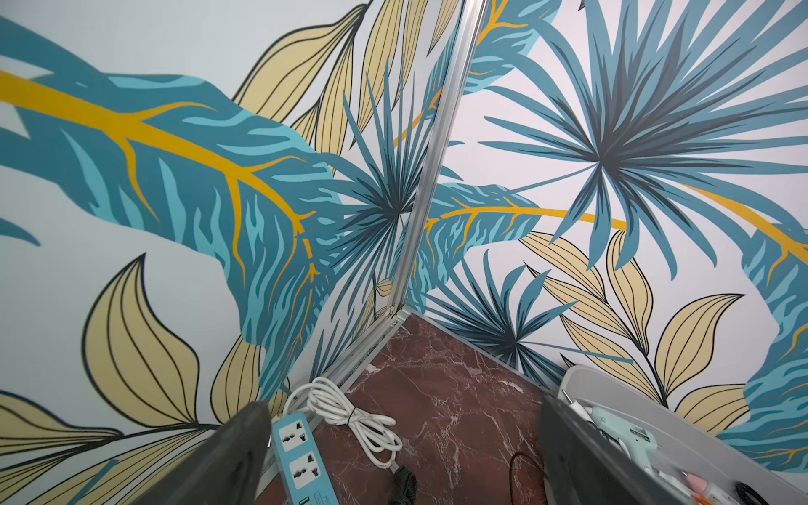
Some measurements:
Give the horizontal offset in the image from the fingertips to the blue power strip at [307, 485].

left 12.7 cm

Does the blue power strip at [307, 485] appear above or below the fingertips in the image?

below

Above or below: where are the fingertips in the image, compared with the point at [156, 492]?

above

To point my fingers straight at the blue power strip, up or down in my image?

down

